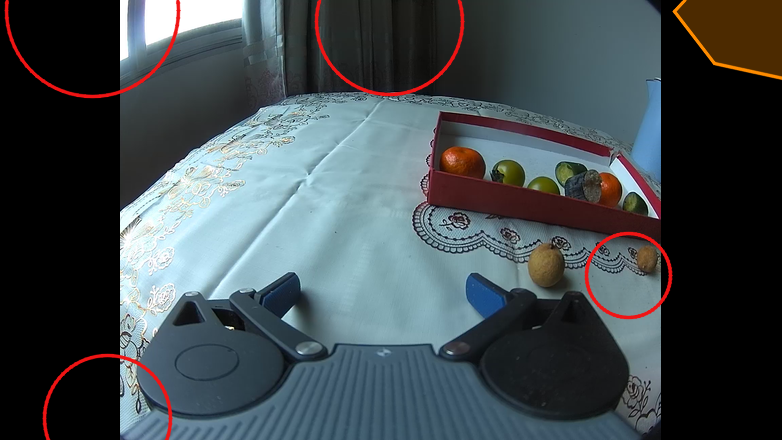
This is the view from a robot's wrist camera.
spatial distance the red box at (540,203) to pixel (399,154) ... 6.7 in.
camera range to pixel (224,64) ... 22.3 in.
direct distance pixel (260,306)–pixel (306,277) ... 3.0 in.
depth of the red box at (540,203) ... 7.3 in.
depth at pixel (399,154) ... 11.7 in.
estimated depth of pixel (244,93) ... 26.0 in.
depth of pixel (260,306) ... 3.3 in.
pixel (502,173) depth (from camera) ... 8.5 in.
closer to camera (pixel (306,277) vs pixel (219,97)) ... Pixel (306,277).
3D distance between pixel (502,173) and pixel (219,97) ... 31.7 in.
